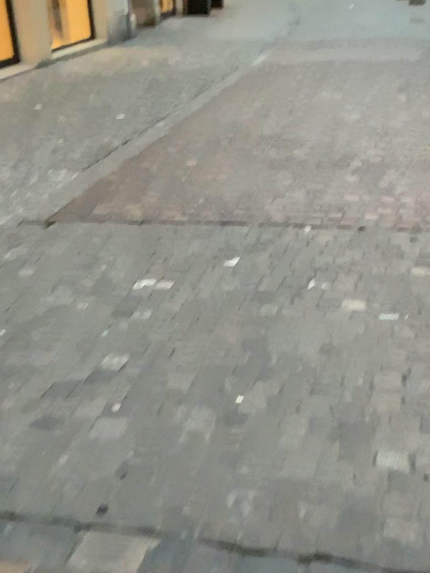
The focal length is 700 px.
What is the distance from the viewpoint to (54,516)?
1.80 meters

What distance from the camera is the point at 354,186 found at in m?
4.25

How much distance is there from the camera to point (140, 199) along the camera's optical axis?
4.30 meters

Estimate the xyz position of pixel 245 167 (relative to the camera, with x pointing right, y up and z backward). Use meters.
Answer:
(0.20, 0.79, -4.63)

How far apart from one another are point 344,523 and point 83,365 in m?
1.16

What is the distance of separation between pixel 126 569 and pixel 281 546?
37 cm

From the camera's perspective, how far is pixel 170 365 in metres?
2.48

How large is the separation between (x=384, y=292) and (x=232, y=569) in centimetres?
165

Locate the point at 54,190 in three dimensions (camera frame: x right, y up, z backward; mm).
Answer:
(-1032, 619, -4559)

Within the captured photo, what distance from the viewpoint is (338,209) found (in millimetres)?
3968

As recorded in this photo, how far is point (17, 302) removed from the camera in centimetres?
307

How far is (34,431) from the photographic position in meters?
2.16

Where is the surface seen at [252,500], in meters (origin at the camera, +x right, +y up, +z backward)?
(0.10, -0.57, -1.82)

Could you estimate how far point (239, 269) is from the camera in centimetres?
325

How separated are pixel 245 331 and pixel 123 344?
18.3 inches

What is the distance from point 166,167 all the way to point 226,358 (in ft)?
8.24

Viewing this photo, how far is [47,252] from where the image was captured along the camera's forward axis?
3617mm

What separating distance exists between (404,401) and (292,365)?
0.42m
